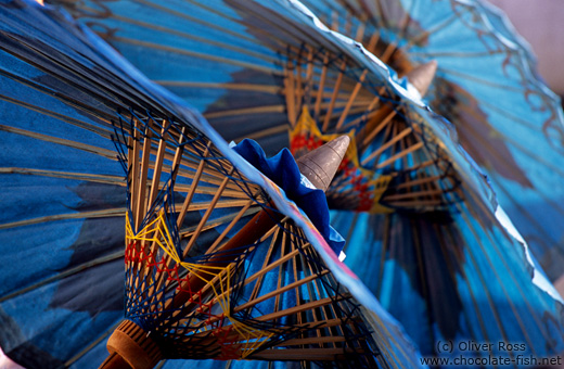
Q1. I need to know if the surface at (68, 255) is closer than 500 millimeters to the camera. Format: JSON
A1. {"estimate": false}

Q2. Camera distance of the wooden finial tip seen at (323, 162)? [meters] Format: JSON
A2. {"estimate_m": 0.740}

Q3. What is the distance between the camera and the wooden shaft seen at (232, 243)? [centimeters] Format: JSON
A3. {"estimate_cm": 71.5}

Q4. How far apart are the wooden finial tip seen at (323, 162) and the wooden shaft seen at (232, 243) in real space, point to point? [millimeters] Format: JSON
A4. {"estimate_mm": 110}

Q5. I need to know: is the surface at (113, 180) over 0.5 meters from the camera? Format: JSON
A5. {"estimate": true}

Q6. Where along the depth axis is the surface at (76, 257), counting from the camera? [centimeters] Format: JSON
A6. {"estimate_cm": 85.0}

